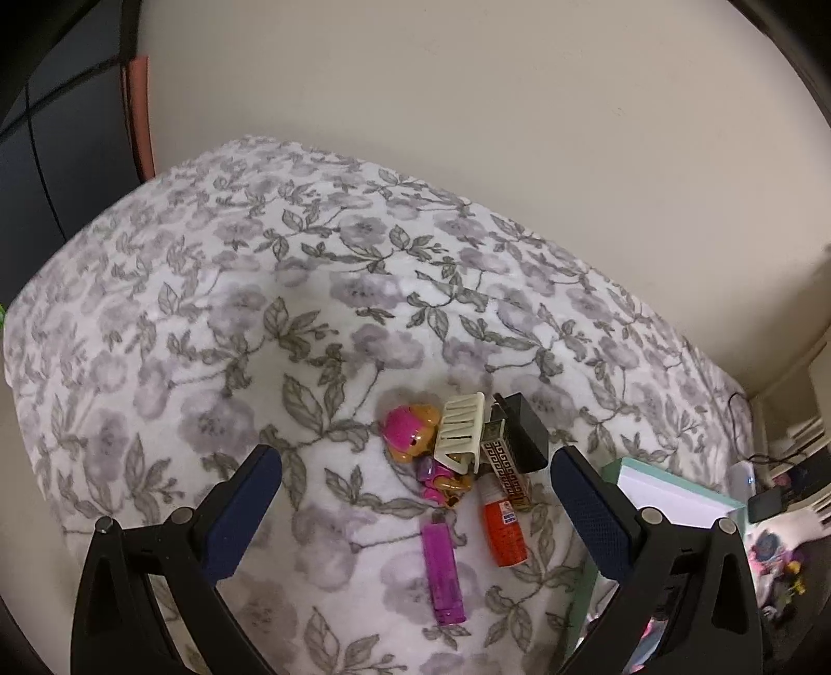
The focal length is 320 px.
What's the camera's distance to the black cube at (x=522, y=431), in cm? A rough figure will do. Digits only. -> 21
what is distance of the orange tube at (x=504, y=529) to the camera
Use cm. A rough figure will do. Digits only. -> 20
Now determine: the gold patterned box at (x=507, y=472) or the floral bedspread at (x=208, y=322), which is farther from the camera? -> floral bedspread
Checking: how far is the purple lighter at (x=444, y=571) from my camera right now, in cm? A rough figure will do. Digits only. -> 18
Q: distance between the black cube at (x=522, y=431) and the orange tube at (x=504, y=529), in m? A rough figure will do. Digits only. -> 0.07
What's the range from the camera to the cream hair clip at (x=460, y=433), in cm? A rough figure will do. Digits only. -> 20
